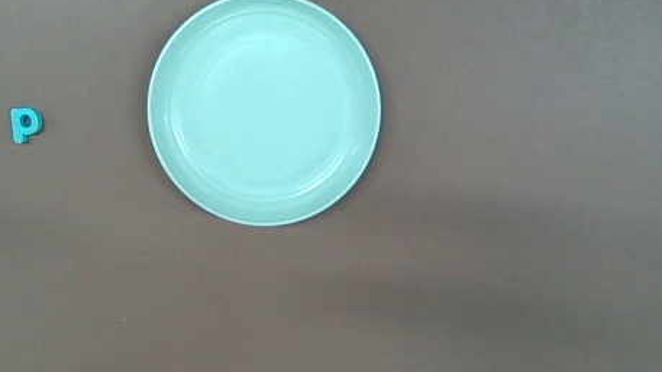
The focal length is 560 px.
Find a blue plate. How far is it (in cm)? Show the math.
Location: (265, 91)
Edges: (148, 109), (380, 109)
Span in pixels = 380 - 148 = 232 px
Physical span: about 19.8 cm
Distance = focal length * physical span / span in pixels = 560 * 19.8 / 232 = 47.8 cm
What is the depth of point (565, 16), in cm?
48.1
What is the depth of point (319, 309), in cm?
55.2
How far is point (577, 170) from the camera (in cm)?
51.5
